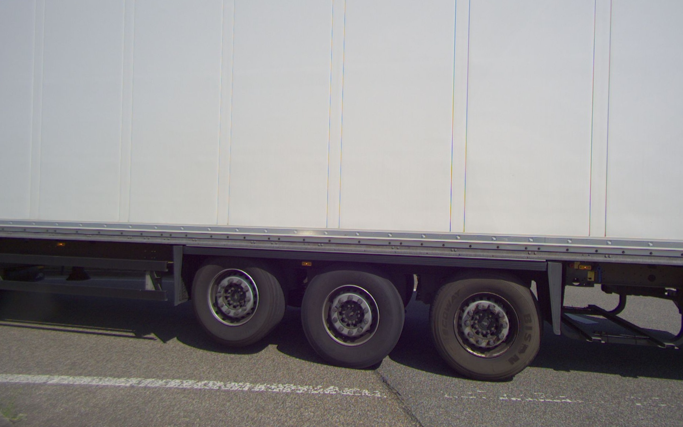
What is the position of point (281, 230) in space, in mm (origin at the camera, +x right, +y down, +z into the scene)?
(-608, 163, 4003)

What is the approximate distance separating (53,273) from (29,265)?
2.48 metres

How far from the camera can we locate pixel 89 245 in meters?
5.12

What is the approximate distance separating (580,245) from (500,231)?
0.72 metres

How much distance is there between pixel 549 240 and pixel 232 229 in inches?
122

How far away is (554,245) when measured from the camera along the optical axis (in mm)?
3675

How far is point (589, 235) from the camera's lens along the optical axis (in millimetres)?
3614

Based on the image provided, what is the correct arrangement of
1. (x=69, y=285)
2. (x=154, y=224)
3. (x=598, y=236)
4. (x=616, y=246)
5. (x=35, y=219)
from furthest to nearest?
1. (x=69, y=285)
2. (x=35, y=219)
3. (x=154, y=224)
4. (x=616, y=246)
5. (x=598, y=236)

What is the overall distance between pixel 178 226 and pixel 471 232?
308 cm

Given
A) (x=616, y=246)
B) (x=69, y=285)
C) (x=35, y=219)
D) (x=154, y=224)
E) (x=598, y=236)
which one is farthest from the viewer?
(x=69, y=285)

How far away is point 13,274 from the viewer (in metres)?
5.36

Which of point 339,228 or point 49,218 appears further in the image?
point 49,218

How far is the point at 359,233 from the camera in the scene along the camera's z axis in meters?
3.80

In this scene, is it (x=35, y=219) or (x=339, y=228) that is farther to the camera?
(x=35, y=219)

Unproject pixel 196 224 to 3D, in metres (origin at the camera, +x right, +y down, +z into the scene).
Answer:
(-1.55, 0.12, 4.24)

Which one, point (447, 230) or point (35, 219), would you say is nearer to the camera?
point (447, 230)

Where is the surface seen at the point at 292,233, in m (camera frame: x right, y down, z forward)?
(-0.52, 0.21, 4.17)

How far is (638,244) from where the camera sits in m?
3.25

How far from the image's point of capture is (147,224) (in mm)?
4429

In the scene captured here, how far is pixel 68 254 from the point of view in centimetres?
533

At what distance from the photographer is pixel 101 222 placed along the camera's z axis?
15.1 ft

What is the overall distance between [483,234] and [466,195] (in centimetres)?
52

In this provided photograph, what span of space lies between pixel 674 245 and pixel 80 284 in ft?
30.9
